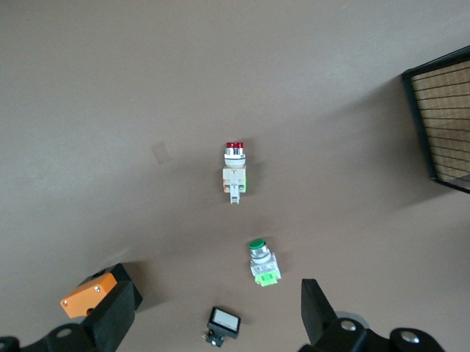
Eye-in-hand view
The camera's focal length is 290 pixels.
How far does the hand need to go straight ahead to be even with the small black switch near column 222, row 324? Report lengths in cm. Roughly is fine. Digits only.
26

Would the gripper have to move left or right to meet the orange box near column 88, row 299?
left

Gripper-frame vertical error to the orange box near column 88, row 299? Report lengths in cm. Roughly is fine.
down by 13

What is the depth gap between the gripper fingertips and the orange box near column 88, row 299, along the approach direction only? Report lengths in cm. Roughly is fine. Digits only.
23

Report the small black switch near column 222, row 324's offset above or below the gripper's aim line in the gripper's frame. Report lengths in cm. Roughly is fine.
down by 19

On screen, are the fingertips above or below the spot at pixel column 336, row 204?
below

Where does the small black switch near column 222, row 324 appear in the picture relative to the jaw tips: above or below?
below

